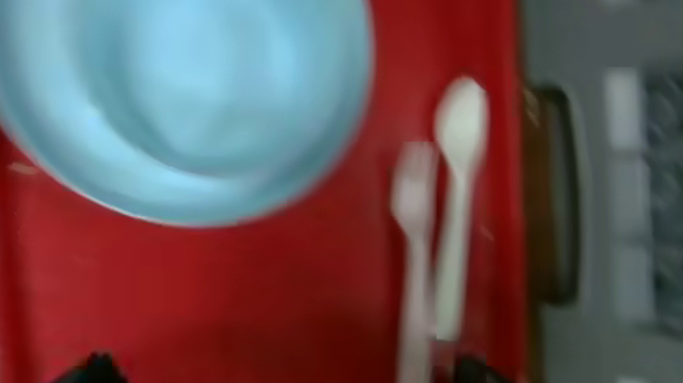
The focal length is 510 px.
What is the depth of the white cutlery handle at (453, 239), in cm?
31.7
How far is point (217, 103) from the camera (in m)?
0.258
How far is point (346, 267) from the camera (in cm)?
29.3
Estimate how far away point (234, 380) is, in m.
0.270
